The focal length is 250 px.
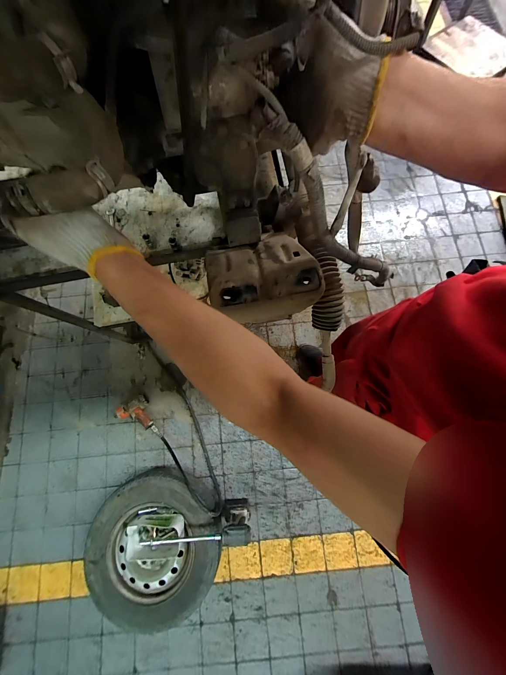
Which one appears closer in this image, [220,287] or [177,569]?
[220,287]

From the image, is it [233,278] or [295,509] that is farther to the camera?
[295,509]

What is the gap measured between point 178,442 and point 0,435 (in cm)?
97.0

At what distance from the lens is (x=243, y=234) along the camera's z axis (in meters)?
0.416

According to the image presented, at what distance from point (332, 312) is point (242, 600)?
1.644 meters

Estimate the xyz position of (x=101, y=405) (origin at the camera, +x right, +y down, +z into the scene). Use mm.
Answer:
(-847, 380, 1393)

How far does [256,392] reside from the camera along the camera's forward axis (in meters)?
0.250

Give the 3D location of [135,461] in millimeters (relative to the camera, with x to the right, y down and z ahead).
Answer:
(-632, 670, 1341)

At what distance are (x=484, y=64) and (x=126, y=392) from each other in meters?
2.693

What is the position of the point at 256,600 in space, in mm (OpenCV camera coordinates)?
(17, 1357, 1285)

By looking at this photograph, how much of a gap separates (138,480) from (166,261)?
1.066m

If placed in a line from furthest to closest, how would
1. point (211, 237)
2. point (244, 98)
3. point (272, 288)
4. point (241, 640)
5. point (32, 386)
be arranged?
point (32, 386)
point (241, 640)
point (211, 237)
point (272, 288)
point (244, 98)

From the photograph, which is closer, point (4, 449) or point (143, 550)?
point (143, 550)

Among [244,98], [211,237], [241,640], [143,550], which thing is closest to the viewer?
[244,98]

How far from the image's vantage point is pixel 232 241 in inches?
16.58

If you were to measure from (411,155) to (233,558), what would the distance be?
1.755 m

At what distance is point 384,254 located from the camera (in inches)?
62.61

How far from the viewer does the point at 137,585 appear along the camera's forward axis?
1105 mm

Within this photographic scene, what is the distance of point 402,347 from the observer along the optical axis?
0.348 metres

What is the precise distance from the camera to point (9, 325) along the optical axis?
1.495 m

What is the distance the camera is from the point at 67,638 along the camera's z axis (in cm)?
119.0

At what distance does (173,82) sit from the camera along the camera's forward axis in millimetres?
247

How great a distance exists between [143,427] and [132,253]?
1.269 meters
